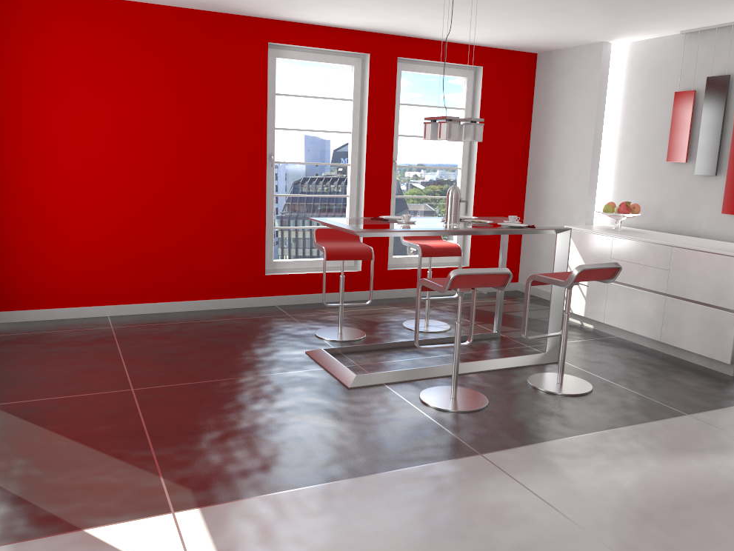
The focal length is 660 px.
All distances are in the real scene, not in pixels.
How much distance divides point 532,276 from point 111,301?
11.7 feet

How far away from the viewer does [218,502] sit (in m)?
2.75

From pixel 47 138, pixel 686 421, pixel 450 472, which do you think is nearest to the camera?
pixel 450 472

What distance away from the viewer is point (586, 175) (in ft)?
21.3

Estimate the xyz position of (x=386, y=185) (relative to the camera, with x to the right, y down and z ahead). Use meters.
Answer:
(0.19, -0.90, 6.58)

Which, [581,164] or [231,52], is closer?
[231,52]

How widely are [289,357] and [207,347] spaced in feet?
2.14

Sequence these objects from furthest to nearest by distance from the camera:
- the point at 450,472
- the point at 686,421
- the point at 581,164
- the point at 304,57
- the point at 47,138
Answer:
the point at 581,164, the point at 304,57, the point at 47,138, the point at 686,421, the point at 450,472

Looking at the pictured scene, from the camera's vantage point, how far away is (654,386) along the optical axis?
4.41 metres

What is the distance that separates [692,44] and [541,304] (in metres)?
2.76

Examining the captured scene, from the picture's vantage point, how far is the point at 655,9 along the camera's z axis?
4.87m

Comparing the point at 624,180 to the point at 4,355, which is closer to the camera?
the point at 4,355

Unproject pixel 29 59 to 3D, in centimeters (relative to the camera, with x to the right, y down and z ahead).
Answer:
(-261, -167, 508)

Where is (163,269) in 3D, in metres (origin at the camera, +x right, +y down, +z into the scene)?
(-1.80, -0.05, 5.79)

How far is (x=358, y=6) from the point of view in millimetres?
5169

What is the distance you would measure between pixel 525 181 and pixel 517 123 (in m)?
0.64

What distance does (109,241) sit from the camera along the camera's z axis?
5.56 m

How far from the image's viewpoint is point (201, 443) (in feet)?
10.8

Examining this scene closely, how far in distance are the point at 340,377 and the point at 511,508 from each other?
1726 millimetres

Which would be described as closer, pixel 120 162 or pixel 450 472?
pixel 450 472

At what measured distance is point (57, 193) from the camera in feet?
17.5

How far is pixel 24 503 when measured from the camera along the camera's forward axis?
8.80ft

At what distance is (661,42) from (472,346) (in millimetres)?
3271
